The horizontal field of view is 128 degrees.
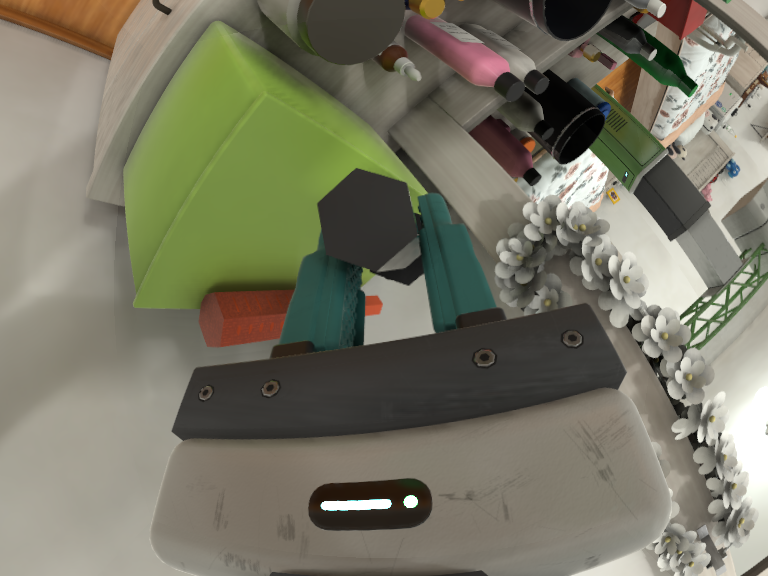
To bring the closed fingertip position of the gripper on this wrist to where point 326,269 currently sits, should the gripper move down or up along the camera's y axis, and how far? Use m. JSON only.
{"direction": "down", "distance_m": 0.019}

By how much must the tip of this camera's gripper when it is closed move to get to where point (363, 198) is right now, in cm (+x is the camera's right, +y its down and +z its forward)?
(-0.8, 0.1, -5.8)

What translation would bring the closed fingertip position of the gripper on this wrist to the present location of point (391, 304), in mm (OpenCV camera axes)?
(10, 52, 399)

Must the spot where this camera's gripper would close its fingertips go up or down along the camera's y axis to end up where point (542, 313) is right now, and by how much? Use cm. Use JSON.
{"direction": "down", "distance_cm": 3.1}

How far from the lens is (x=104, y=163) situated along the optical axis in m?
0.274

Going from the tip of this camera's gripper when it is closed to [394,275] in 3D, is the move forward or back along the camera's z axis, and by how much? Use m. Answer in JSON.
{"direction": "forward", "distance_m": 0.073}

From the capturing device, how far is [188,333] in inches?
15.34

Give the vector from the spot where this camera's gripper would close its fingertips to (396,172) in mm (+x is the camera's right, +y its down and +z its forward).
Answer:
(10, -87, 170)

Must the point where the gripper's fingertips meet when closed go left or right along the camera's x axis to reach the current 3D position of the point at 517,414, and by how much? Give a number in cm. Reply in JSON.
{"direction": "right", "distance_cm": 2.0}

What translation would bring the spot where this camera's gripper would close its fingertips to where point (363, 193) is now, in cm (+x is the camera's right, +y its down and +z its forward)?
(-0.8, -0.1, -5.9)

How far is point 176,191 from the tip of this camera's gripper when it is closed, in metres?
0.163

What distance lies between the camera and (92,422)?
222 millimetres

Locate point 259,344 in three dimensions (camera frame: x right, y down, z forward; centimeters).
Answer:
(-18.5, 8.4, 48.5)

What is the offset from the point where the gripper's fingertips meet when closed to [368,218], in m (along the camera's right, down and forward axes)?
(-0.006, 0.007, -0.058)

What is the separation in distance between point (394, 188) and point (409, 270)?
0.133 metres

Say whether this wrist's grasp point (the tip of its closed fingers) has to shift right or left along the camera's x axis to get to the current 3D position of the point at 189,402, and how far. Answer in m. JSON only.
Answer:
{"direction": "left", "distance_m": 0.047}

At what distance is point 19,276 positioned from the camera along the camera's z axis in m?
0.218

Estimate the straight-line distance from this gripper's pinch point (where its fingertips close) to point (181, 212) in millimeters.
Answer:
142

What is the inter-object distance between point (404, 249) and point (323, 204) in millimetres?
27
